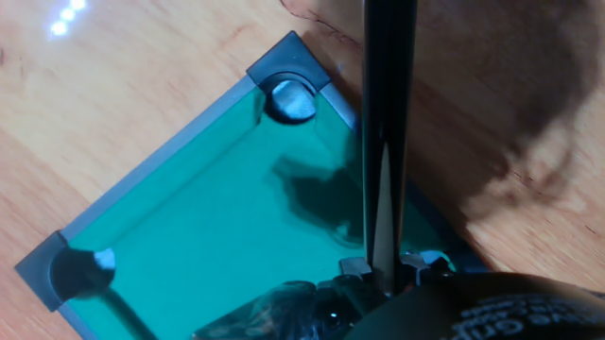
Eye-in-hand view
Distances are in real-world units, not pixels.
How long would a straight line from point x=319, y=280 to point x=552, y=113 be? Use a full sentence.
The distance separating point x=319, y=280 and point x=552, y=113 is roughly 217 millimeters.
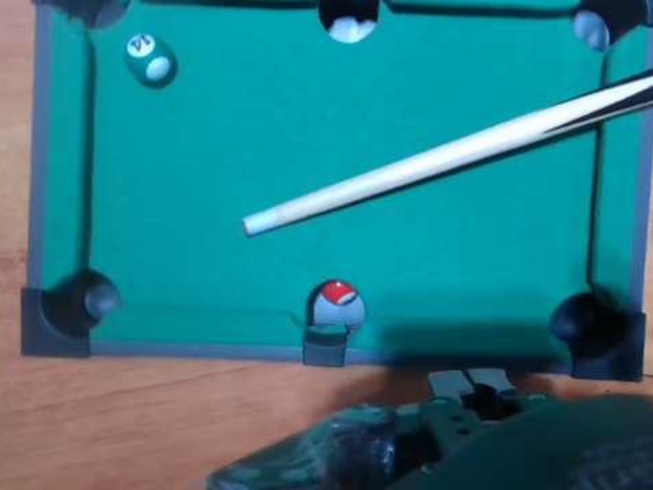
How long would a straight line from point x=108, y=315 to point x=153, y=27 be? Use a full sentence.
The distance separating point x=108, y=315 and point x=153, y=27 is roughly 169 millimeters.
